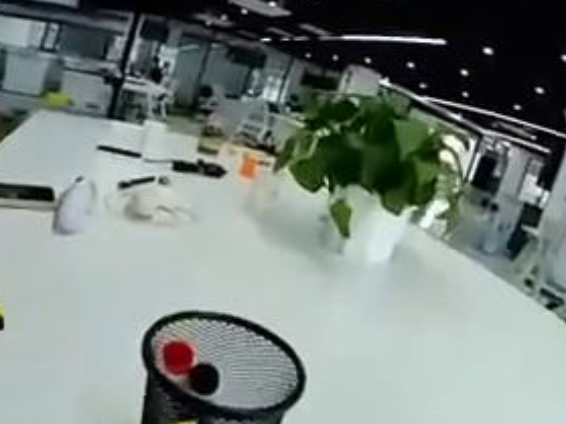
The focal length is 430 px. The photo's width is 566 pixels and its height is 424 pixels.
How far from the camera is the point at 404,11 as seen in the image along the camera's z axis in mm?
4435

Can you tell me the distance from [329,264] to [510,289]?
556 mm

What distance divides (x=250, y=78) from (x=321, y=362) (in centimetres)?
502.3

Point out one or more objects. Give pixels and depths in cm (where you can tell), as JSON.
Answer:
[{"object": "red cap", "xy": [177, 356], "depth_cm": 17.6}, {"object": "plant", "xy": [376, 163], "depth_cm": 67.0}, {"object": "pen holder", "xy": [220, 392]}]

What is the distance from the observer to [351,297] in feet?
2.013

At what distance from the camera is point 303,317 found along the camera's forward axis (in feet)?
1.663

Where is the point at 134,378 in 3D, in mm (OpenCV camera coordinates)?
(-119, 131, 310)

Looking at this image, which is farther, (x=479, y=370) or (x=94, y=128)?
(x=94, y=128)

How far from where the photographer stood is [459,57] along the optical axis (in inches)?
191.15

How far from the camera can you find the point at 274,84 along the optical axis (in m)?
5.115

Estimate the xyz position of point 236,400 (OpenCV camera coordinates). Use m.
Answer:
(-0.027, 0.107, 0.226)

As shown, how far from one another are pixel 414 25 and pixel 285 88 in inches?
70.47

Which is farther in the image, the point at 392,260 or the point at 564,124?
the point at 564,124

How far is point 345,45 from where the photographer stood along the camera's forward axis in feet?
16.940

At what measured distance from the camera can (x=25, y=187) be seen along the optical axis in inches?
23.65

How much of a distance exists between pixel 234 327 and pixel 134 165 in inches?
31.89

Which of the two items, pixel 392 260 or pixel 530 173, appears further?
pixel 530 173

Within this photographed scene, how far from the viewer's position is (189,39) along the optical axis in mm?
4892
